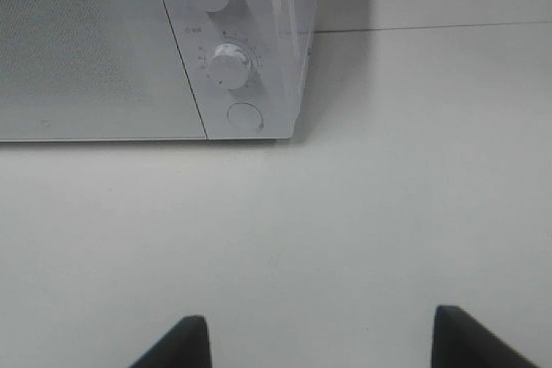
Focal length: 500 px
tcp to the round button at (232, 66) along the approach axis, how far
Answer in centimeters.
It's 35.5 centimeters.

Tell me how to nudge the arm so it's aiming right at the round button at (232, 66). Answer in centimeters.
6.2 centimeters to the left and 3.7 centimeters up in the tool frame.

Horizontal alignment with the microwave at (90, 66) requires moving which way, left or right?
Left, judging by the image.

